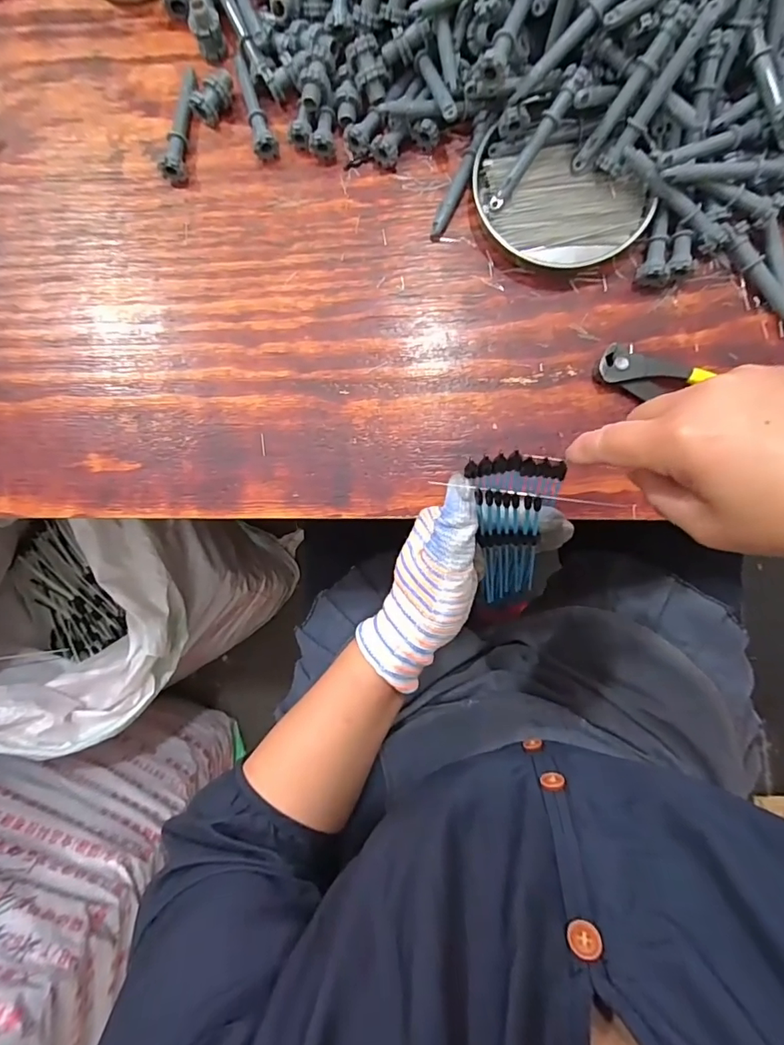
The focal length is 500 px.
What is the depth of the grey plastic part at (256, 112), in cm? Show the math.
Opposite edges: (234, 58), (273, 160)
Real span ≈ 8.8 cm
Span in the image = sqrt((273 - 234)^2 + (160 - 58)^2) = 109 px
Depth = focal length * real span / span in the image = 500 * 8.8 / 109 = 40.4 cm
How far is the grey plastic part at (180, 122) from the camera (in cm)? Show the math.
Opposite edges: (187, 68), (176, 186)
Real span ≈ 9.5 cm
Span in the image = sqrt((187 - 176)^2 + (186 - 68)^2) = 119 px
Depth = focal length * real span / span in the image = 500 * 9.5 / 119 = 39.9 cm
